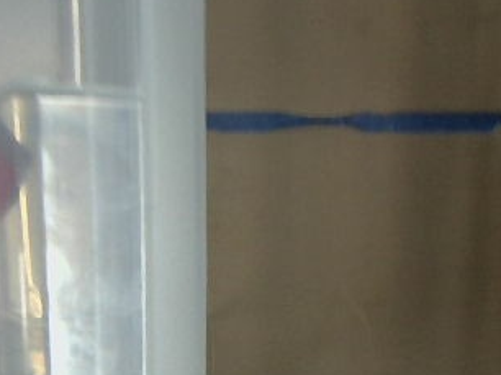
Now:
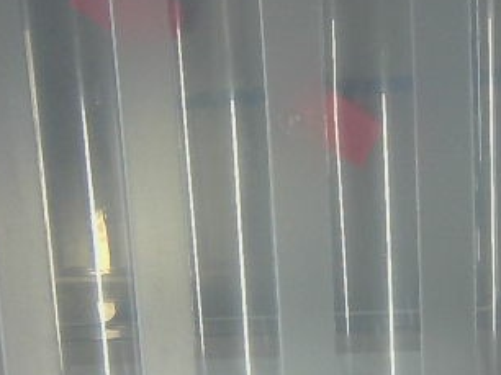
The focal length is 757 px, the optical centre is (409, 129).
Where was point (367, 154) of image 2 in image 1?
out of view
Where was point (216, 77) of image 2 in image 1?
out of view
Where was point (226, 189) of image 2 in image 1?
out of view
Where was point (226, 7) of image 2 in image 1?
out of view
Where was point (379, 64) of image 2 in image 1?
out of view
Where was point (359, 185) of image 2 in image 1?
out of view
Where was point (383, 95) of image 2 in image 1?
out of view
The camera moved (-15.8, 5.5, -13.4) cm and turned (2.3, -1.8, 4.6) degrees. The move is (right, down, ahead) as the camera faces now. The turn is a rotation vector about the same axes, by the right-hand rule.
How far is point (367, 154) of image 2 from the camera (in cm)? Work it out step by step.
Same point in image 1: out of view, so can't triangulate
Estimated depth ≈ 36.9 cm
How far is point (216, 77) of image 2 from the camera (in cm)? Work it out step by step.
Same point in image 1: out of view, so can't triangulate
Estimated depth ≈ 36.2 cm
